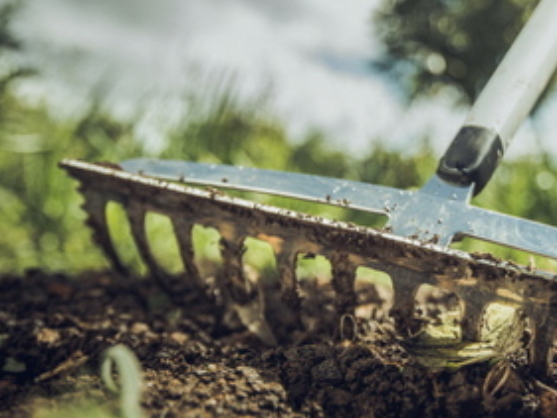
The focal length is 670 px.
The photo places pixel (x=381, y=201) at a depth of 40.3 cm.
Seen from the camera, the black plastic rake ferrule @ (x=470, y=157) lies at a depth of 42.0 cm.
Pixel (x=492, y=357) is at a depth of 36.0 cm.
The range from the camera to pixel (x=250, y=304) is 43.7 cm.
